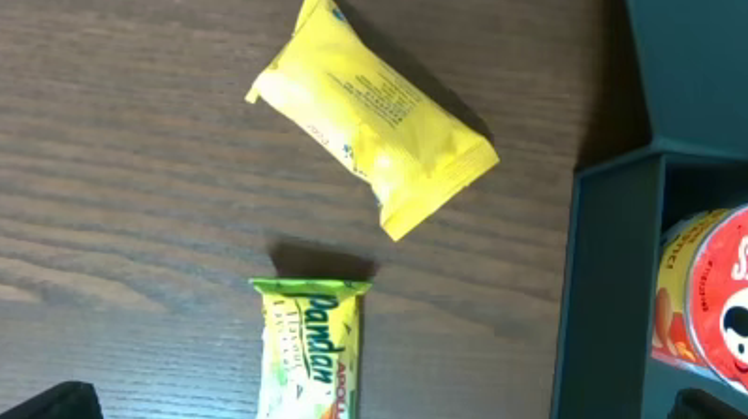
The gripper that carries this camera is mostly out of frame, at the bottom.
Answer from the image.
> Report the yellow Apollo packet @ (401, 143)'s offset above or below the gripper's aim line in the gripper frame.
down 2.5 cm
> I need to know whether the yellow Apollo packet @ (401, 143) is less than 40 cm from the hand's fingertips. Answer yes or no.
yes
